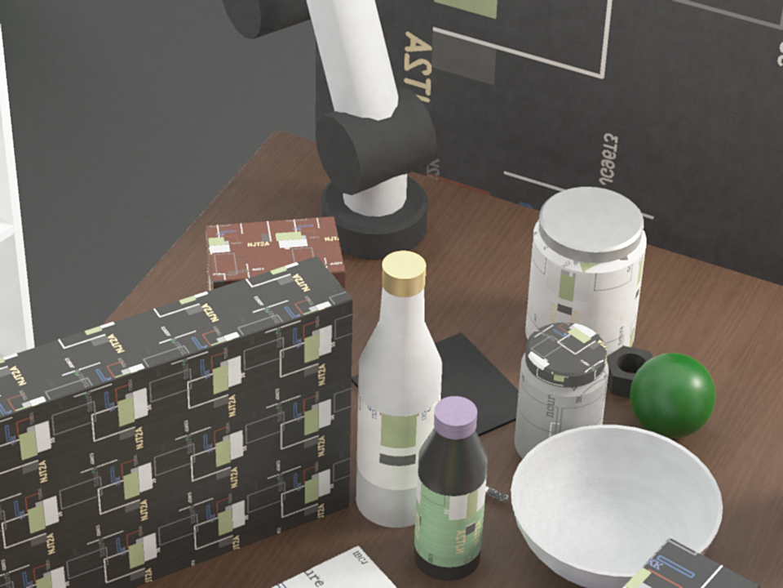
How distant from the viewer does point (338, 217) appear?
189.8 centimetres

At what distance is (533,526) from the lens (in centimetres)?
164.6

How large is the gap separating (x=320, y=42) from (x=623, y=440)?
0.428 m

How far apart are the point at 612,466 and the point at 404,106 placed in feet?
1.219

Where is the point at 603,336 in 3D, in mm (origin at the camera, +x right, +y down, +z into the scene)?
(171, 34, 1784)

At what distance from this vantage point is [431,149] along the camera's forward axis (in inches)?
73.82

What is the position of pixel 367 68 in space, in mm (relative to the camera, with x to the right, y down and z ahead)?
(-20, -187, 1839)

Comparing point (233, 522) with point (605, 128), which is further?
point (605, 128)

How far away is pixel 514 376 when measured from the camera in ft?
5.911

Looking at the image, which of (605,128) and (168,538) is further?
(605,128)

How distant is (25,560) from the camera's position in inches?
60.77

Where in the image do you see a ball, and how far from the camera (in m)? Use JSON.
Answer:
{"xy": [673, 395], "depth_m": 1.707}

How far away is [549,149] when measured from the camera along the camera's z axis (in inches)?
80.98

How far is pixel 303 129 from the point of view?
10.285 feet

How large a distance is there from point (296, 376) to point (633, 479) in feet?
0.950

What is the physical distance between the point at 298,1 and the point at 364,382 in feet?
1.458

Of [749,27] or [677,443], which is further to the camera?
[749,27]

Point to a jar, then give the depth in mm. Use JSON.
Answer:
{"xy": [587, 265], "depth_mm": 1738}

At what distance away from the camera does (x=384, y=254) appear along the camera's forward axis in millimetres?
1904
